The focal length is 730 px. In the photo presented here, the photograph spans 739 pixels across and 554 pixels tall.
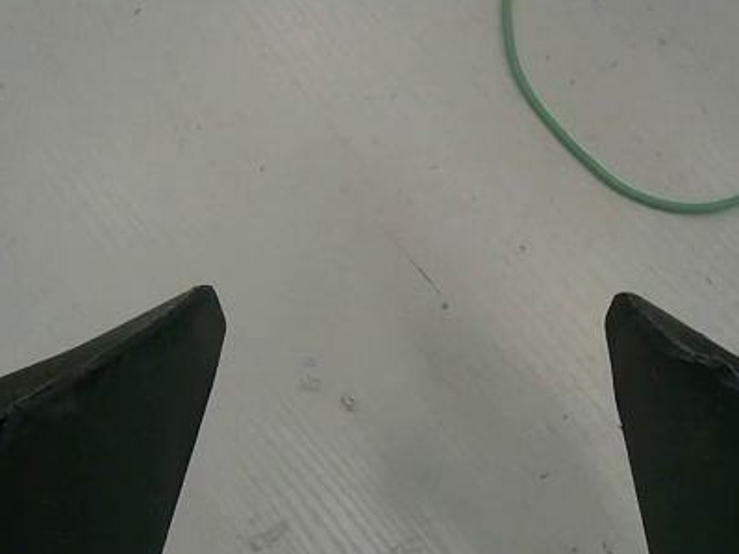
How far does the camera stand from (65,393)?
0.312 ft

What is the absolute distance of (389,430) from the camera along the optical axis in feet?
0.835

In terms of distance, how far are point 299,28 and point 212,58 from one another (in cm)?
3.8

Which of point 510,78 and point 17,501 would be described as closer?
point 17,501

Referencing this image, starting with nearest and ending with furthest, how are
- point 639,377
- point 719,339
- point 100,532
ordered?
point 100,532 < point 639,377 < point 719,339

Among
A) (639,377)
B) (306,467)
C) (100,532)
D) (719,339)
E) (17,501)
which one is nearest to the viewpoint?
(17,501)

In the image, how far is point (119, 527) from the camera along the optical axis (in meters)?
0.111

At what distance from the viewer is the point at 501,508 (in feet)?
0.792

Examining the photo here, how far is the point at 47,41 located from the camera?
1.046 ft

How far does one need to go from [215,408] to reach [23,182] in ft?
0.415

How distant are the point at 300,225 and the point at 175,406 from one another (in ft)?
0.498

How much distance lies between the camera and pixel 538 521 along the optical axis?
23.8 centimetres

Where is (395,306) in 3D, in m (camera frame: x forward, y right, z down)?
(0.263, 0.010, 0.010)

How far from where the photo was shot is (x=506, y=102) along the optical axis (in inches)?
10.63

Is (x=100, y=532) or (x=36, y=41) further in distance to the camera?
(x=36, y=41)

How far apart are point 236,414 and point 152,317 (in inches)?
5.71

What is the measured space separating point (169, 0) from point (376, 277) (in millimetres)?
153

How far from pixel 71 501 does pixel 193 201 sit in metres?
0.203

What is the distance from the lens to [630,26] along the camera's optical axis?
0.871 feet

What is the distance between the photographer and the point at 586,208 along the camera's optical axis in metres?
0.255

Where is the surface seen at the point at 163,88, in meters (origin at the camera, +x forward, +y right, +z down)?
(0.302, -0.084, -0.078)

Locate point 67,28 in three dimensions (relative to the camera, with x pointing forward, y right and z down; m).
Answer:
(0.318, -0.129, -0.107)

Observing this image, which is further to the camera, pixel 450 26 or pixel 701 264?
pixel 450 26
